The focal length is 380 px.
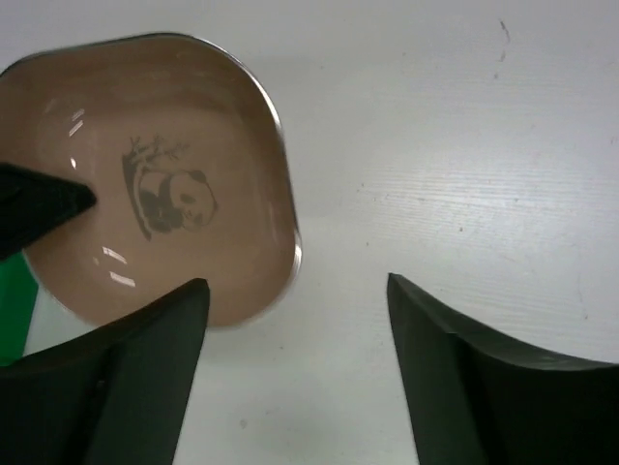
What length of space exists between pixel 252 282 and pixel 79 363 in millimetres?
149

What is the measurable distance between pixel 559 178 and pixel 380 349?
22.2cm

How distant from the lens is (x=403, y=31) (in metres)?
0.39

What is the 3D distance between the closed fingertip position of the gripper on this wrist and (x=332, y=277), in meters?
0.22

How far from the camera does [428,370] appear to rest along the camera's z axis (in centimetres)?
9.8

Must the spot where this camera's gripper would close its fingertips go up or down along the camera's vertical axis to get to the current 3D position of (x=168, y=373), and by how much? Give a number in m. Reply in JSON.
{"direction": "down", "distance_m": 0.020}

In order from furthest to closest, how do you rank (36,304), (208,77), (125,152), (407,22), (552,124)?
(36,304)
(407,22)
(552,124)
(125,152)
(208,77)

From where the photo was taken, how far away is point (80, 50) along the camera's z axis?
0.18m

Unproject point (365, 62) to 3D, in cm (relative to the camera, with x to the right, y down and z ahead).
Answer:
(5.6, -17.9, 39.5)

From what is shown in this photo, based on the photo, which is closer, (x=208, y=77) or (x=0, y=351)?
(x=208, y=77)

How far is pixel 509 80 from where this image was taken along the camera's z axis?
14.20 inches

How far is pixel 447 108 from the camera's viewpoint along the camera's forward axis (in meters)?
0.37

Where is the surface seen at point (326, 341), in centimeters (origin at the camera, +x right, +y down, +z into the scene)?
(1.4, 10.0, 36.1)

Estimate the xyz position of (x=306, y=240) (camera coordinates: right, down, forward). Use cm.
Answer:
(-0.5, 0.5, 38.0)

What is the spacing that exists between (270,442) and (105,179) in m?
0.28

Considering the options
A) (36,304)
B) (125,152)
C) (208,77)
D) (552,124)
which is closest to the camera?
(208,77)

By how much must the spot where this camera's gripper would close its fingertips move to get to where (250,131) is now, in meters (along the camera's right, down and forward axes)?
(-0.029, -0.078, 0.066)

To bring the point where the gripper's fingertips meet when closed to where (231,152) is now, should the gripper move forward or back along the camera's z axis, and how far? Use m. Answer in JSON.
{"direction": "forward", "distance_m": 0.069}

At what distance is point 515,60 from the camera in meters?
0.36

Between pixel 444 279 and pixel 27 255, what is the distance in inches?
12.20

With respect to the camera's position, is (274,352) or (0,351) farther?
(0,351)

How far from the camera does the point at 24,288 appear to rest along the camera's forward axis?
41.9cm

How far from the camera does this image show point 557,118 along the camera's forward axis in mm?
346

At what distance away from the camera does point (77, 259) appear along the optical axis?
8.61 inches

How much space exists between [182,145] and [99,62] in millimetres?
56

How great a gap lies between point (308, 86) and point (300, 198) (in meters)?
0.12

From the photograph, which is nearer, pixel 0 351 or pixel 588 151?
pixel 588 151
